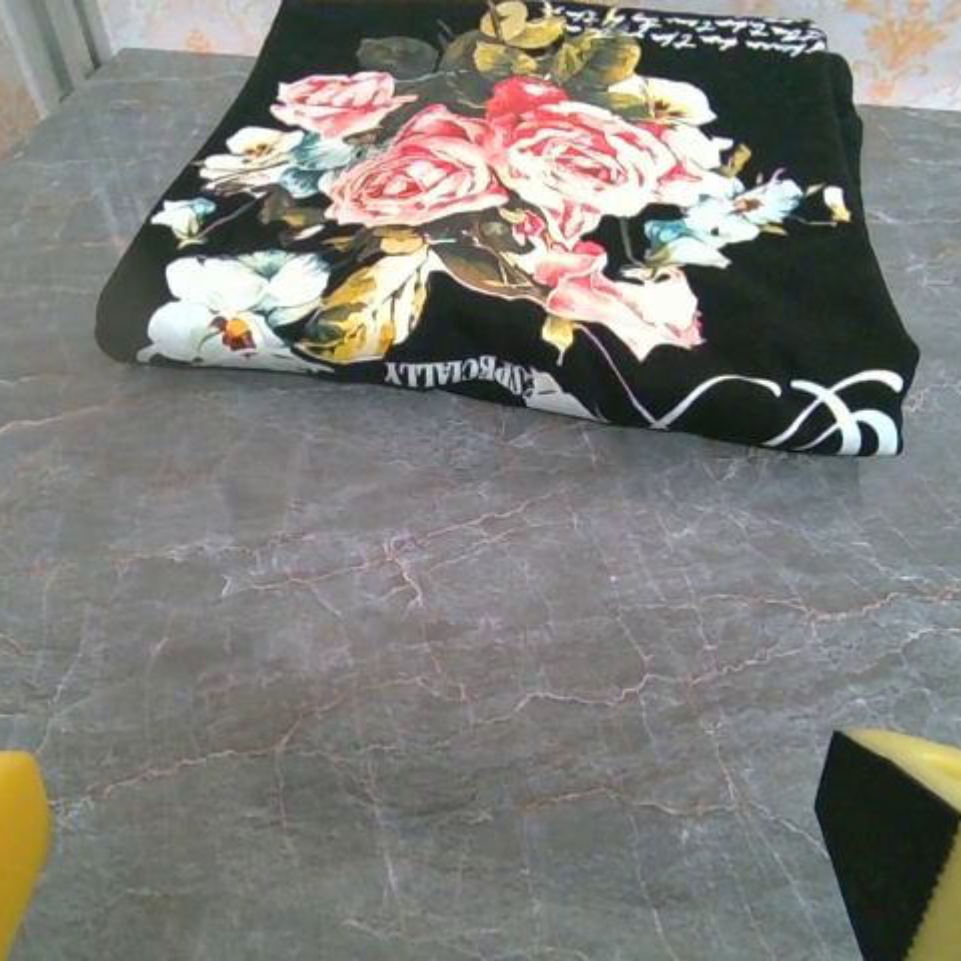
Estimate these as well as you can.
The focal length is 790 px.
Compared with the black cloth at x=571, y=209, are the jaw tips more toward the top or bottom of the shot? The jaw tips are nearer the bottom of the shot than the black cloth at x=571, y=209.
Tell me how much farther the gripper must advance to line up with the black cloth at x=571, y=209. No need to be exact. Still 8 in.
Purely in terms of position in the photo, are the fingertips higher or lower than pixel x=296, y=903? In the photo, the fingertips appear higher than pixel x=296, y=903.
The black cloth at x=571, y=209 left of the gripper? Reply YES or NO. NO
